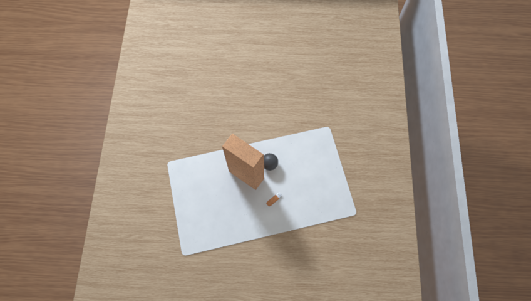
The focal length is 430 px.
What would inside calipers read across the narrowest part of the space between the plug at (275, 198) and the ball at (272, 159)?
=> roughly 6.1 cm
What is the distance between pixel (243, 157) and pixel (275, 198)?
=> roughly 20.3 cm
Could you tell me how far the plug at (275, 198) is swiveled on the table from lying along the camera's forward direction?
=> roughly 51 degrees
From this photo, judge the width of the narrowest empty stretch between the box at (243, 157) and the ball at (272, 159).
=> roughly 1.8 cm
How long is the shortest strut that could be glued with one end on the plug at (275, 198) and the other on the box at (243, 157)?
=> roughly 4.4 cm
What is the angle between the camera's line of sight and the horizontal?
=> roughly 69 degrees
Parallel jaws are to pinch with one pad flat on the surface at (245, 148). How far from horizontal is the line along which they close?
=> roughly 90 degrees
